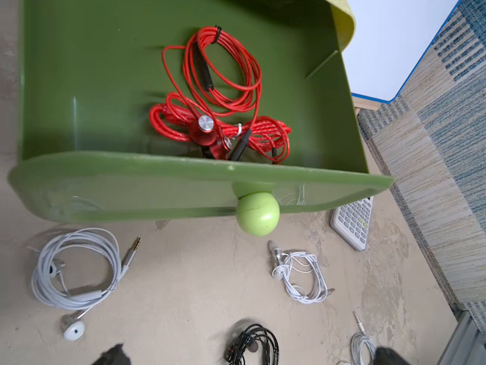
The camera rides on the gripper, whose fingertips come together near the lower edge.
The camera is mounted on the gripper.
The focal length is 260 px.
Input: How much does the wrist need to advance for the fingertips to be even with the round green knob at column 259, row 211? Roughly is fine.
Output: Approximately 2 in.
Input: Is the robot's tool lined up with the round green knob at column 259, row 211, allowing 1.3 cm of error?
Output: no
